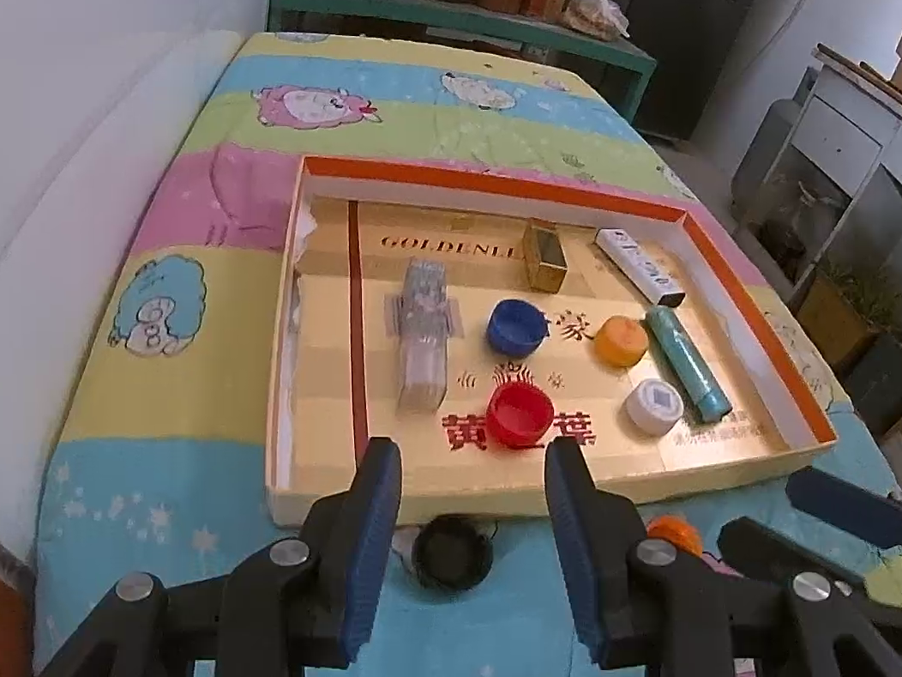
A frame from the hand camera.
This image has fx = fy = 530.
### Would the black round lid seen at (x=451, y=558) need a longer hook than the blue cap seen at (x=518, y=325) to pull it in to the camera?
no

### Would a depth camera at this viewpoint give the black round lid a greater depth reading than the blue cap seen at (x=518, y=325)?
no

